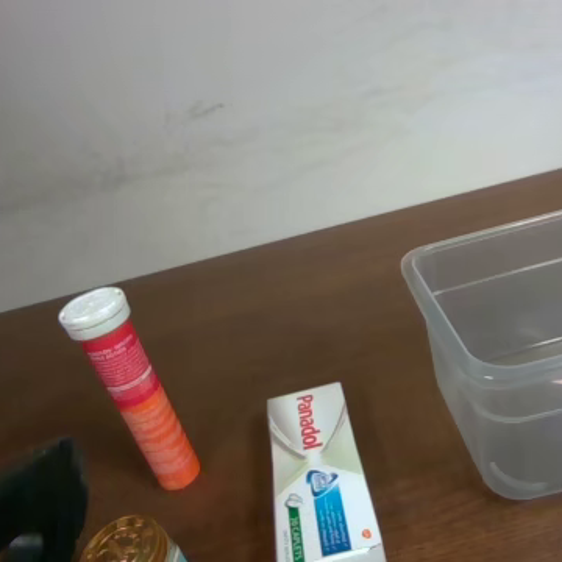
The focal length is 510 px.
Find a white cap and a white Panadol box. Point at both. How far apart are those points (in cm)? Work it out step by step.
White cap: pixel (94, 313), depth: about 25.3 cm
White Panadol box: pixel (323, 508), depth: about 25.7 cm
Offset across the image: about 15.2 cm
Depth offset = 25.7 - 25.3 = 0.4 cm
Total distance = sqrt(offset across the image^2 + depth offset^2) = sqrt(15.2^2 + 0.4^2) = 15.2 cm
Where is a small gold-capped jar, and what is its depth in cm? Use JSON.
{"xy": [133, 539], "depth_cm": 23.2}
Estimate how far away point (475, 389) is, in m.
0.221
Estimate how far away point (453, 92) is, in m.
0.584
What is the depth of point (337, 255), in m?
0.561
